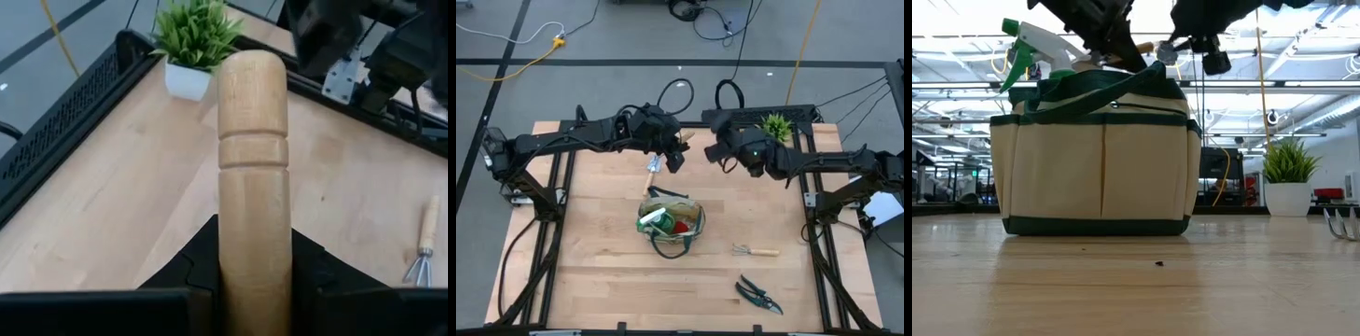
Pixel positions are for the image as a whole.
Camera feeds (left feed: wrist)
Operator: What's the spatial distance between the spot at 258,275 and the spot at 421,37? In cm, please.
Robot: They're about 49.7 cm apart.
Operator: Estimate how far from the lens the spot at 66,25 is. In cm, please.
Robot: The depth is 186.3 cm.
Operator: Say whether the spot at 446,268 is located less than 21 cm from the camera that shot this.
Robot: no
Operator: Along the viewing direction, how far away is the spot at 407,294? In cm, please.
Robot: Approximately 3.6 cm.
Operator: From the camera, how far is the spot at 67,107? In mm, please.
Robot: Approximately 751 mm.
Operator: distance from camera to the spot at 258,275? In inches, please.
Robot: It's roughly 2.4 in from the lens.
